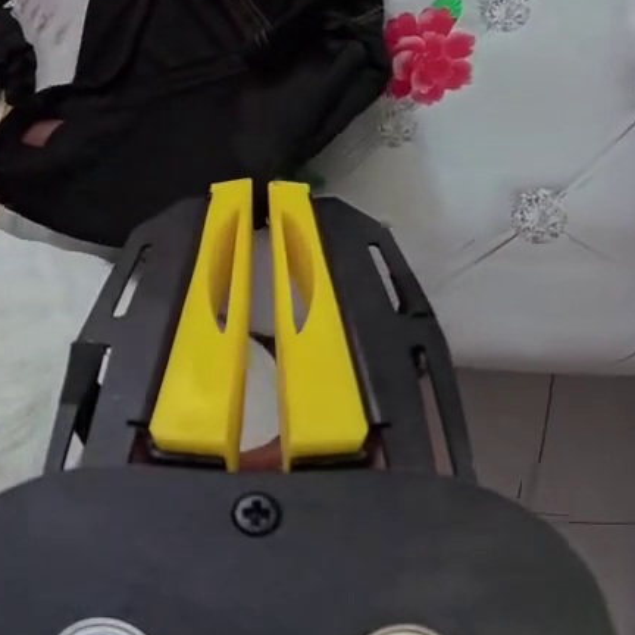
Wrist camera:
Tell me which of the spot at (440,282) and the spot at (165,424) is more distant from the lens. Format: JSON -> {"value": "spot at (440,282)"}
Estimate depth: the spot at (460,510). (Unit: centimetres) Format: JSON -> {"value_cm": 5.7}
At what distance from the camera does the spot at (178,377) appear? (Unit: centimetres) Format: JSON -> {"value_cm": 7.2}
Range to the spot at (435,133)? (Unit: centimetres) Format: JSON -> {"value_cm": 28.3}
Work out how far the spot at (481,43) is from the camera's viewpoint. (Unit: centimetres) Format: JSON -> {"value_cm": 25.3}
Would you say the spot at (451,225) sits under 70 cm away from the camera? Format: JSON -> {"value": true}
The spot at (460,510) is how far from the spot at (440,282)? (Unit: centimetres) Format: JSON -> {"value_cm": 25.8}
